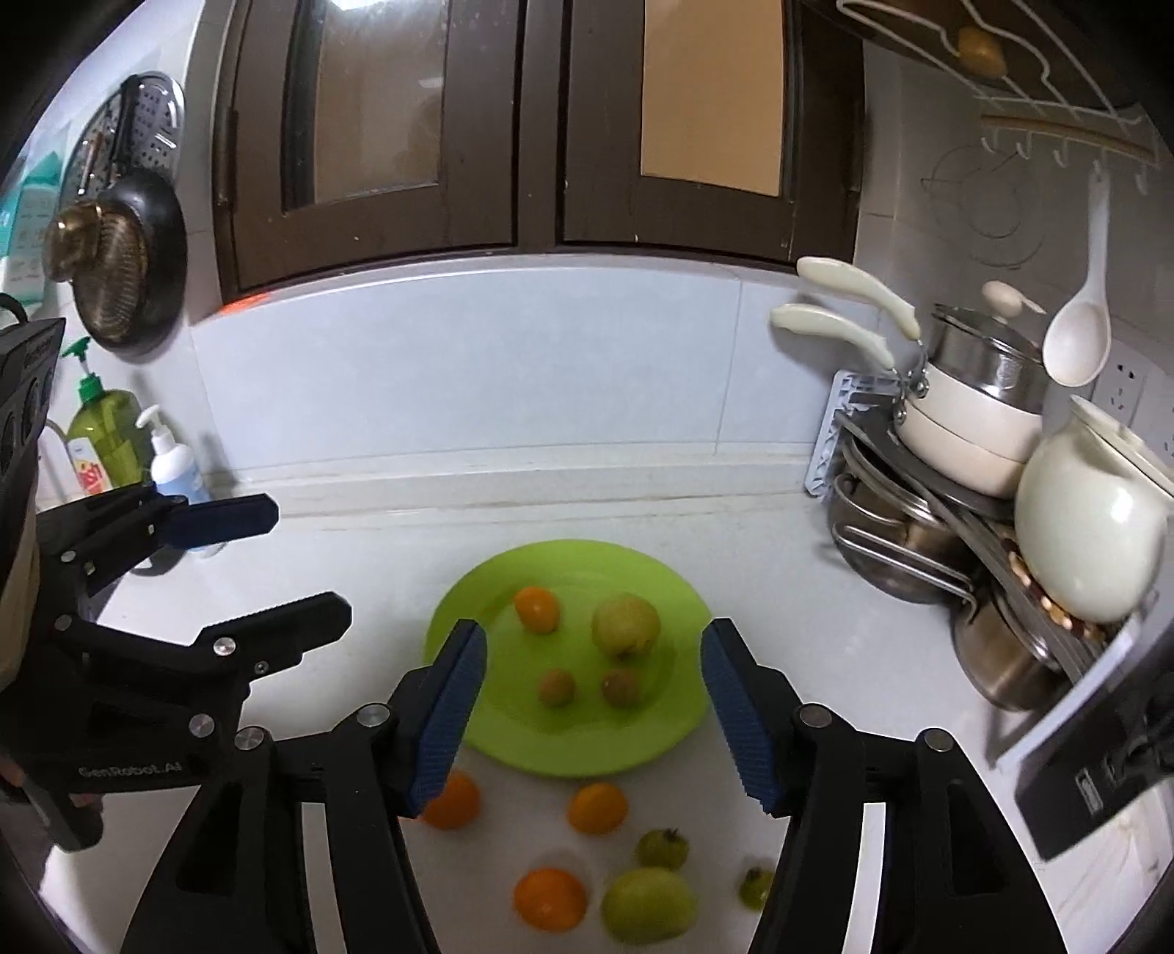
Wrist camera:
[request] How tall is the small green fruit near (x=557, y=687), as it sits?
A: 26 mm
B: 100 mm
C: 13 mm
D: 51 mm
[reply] A
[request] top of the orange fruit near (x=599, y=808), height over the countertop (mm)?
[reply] 28 mm
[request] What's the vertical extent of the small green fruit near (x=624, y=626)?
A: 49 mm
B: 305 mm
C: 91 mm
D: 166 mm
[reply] A
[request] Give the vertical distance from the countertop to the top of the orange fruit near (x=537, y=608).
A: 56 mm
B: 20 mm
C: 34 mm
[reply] C
